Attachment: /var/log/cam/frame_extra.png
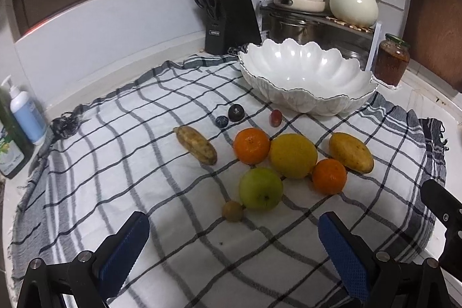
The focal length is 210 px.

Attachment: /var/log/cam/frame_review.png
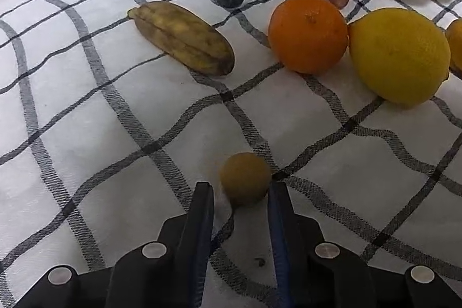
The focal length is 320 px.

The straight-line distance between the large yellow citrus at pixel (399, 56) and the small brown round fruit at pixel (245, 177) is 10 cm.
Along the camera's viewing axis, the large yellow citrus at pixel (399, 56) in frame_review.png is 15 cm out.
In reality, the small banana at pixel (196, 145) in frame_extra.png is 3 cm wide.
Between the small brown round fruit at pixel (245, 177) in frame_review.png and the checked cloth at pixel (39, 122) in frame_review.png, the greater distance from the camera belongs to the checked cloth.
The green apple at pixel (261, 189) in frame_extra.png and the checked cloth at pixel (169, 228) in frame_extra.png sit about 11 cm from each other.
